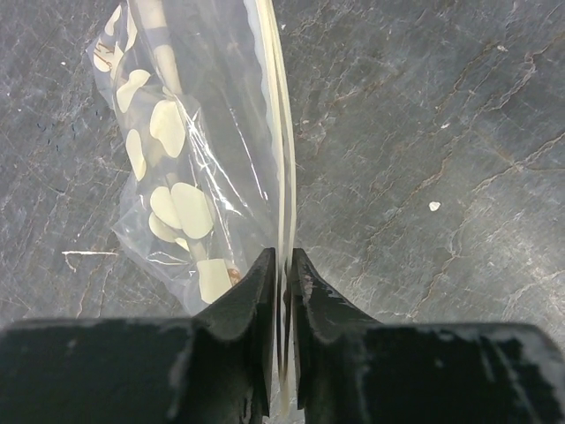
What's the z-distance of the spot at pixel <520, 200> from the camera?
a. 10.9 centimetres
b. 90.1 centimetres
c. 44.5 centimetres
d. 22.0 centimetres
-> d. 22.0 centimetres
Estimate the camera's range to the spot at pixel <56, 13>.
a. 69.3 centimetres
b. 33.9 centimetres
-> b. 33.9 centimetres
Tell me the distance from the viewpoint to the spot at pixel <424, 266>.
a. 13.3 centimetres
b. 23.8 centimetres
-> b. 23.8 centimetres
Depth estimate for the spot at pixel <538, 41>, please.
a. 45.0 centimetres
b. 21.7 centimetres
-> b. 21.7 centimetres
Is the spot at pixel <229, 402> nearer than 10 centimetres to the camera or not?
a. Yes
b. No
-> a. Yes
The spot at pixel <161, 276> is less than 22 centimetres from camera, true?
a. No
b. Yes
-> a. No
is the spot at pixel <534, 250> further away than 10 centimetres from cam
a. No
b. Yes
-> b. Yes
